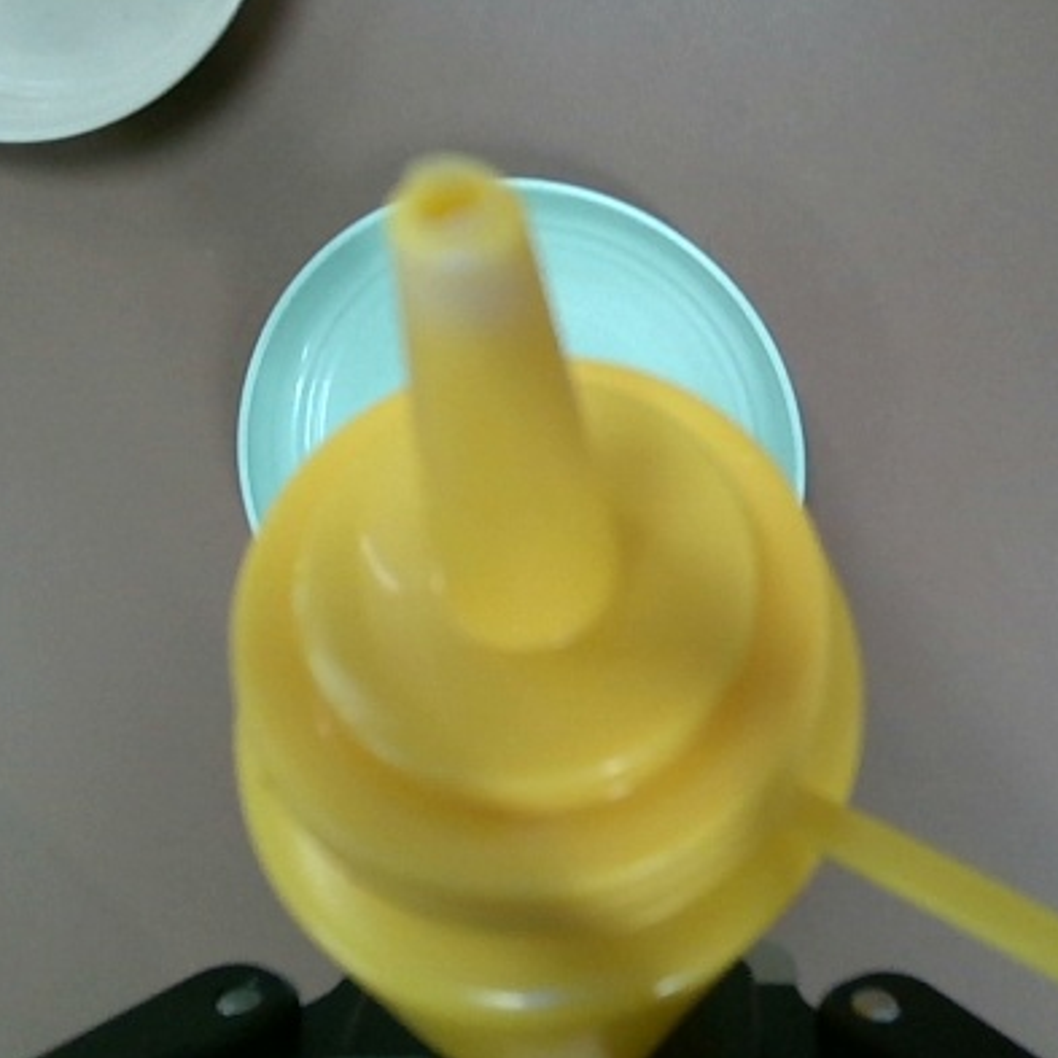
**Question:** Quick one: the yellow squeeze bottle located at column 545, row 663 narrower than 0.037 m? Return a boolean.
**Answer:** false

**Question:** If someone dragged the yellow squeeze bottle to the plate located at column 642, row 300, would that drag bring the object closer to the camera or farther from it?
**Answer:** farther

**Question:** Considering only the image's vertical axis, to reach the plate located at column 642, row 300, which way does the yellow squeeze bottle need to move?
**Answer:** up

